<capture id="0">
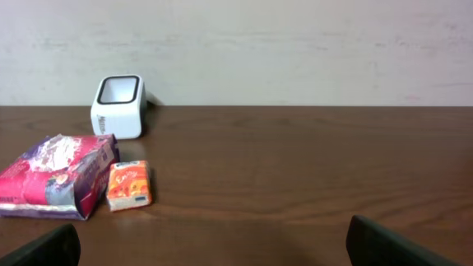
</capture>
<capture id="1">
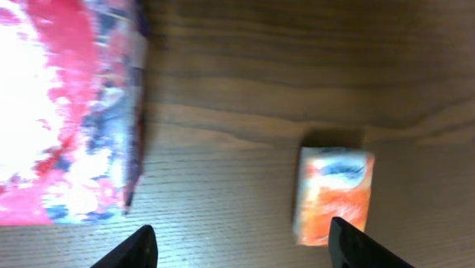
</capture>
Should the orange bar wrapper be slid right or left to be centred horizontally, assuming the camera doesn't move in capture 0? Right
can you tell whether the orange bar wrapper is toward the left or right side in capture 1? Right
